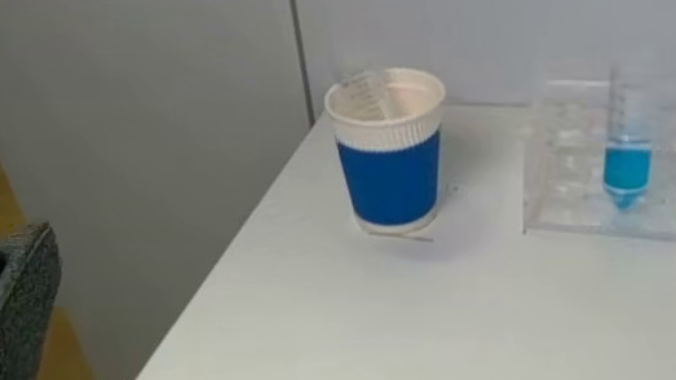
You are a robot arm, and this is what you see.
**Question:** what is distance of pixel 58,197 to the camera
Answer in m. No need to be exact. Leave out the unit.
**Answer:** 1.03

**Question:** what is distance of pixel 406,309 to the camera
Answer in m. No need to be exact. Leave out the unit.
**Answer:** 0.53

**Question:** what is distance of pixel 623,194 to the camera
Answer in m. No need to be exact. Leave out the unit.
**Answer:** 0.55

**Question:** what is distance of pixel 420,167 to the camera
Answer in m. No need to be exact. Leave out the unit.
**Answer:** 0.56

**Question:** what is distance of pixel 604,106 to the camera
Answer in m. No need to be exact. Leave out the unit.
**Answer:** 0.70

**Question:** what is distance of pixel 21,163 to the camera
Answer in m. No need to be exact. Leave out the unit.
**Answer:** 1.01

